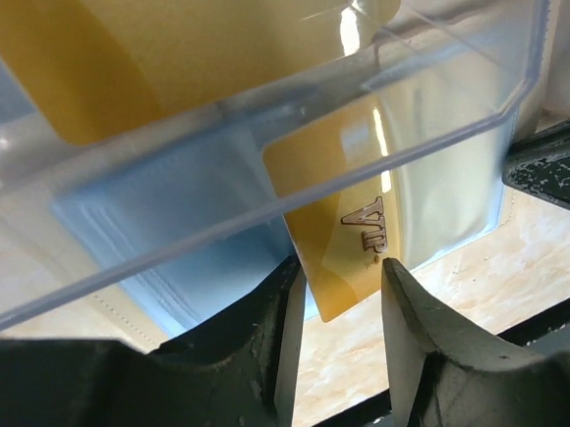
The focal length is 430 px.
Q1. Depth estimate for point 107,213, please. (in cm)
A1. 12.2 centimeters

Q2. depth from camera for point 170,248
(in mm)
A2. 133 millimeters

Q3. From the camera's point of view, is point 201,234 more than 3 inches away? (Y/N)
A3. Y

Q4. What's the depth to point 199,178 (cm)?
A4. 12.0 centimeters

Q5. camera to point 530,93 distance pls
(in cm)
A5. 13.7 centimeters

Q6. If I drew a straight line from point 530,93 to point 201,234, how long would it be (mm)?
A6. 120 millimeters

